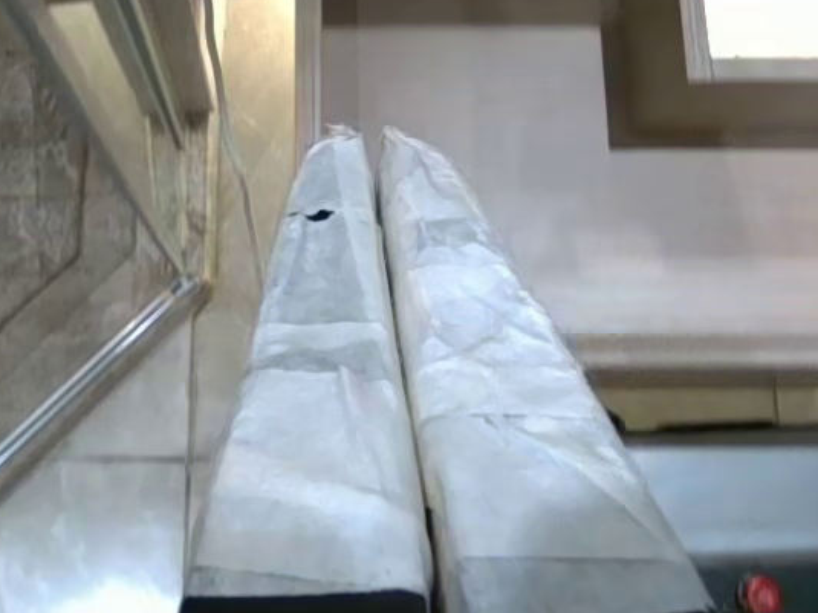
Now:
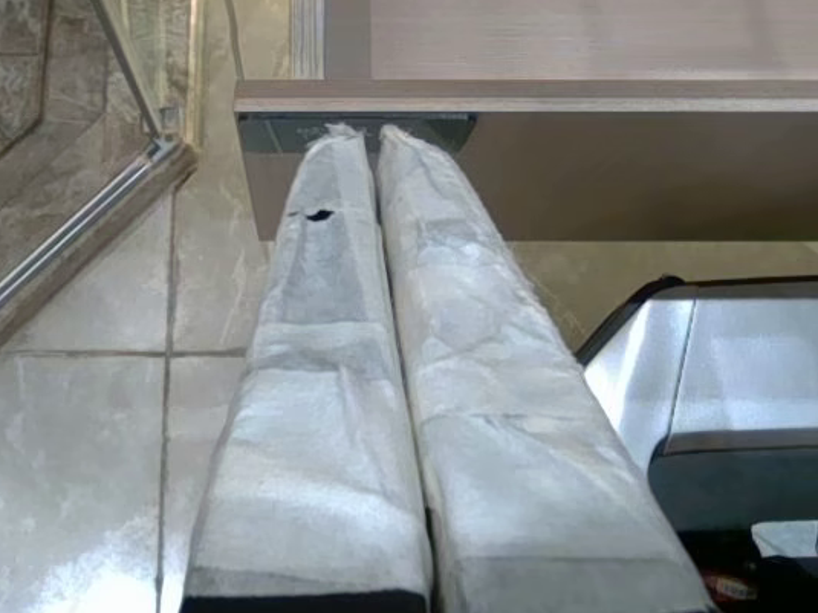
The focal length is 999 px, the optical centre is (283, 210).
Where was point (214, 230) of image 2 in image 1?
[227, 351]
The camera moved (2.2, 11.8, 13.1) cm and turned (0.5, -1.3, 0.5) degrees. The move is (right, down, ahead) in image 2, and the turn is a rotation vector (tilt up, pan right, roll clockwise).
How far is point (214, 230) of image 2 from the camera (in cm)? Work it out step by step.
Match in image 1: (227, 351)
Lens distortion: small
With the camera's turn undone = (227, 351) rotated by (-0.5, 1.3, -0.5) degrees = (251, 360)
Parallax in y = 360 - 230 = 130 px
Pixels from centre = 360 - 210 = 150 px
Depth = (focal length × move down - pixels from centre × move ahead) / parallax = (999 × 11.8 - 150 × 13.1) / 130 = (11788.2 - 1965) / 130 = 9823.2 / 130 = 75.6 cm
